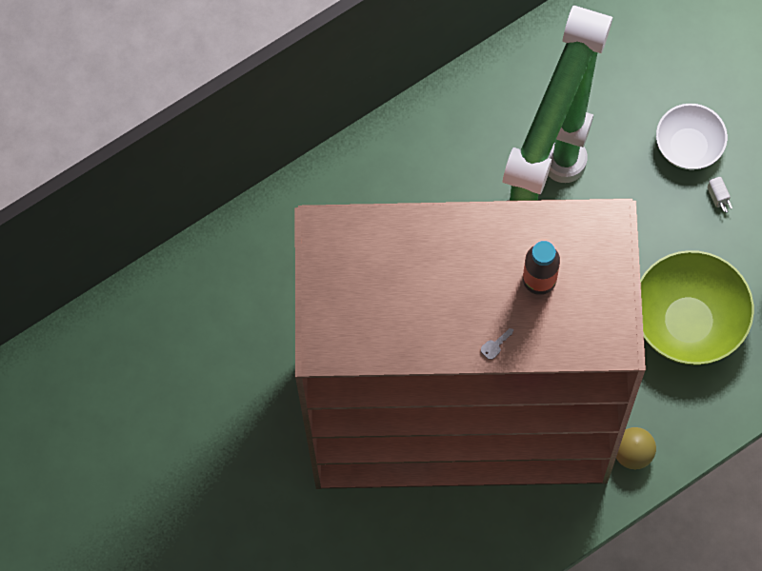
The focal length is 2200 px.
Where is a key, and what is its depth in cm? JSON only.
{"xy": [494, 345], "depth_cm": 291.5}
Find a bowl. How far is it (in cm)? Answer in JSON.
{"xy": [694, 307], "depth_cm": 357.9}
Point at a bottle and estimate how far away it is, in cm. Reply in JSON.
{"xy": [541, 267], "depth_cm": 286.0}
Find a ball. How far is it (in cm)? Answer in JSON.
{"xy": [636, 448], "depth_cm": 344.0}
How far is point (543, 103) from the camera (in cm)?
323.4
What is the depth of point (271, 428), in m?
3.528
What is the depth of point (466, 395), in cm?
305.6
